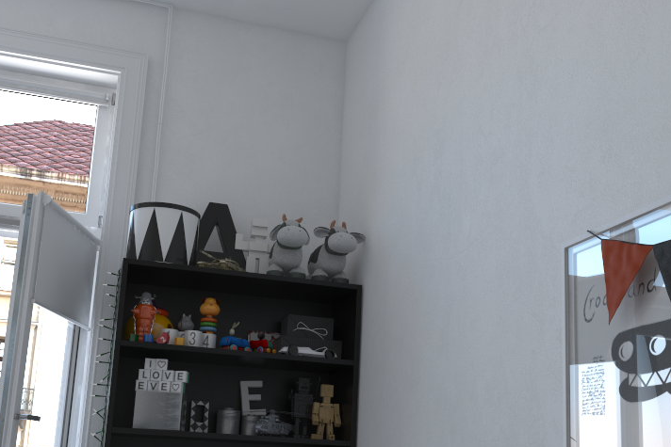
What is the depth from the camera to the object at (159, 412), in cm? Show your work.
Opposite edges: (133, 409), (186, 409)
Real span across the line of sight ≈ 19.2 cm
Span in the image = 186 − 133 = 53 px
Focal length ≈ 840 px
Depth = focal length × real span / span in the image = 840 × 19.2 / 53 = 304.3 cm
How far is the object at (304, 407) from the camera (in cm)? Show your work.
Opposite edges: (305, 376), (302, 438)
Real span across the line of sight ≈ 24.3 cm
Span in the image = √((305 − 302)² + (438 − 376)²) = 62 px
Depth = focal length × real span / span in the image = 840 × 24.3 / 62 = 329.2 cm
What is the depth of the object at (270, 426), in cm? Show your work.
Opposite edges: (240, 421), (307, 425)
Real span across the line of sight ≈ 25.6 cm
Span in the image = √((307 − 240)² + (425 − 421)²) = 67 px
Depth = focal length × real span / span in the image = 840 × 25.6 / 67 = 321.0 cm
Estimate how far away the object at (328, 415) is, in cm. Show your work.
Opposite edges: (327, 384), (325, 438)
Real span across the line of sight ≈ 21.3 cm
Span in the image = √((327 − 325)² + (438 − 384)²) = 54 px
Depth = focal length × real span / span in the image = 840 × 21.3 / 54 = 331.3 cm
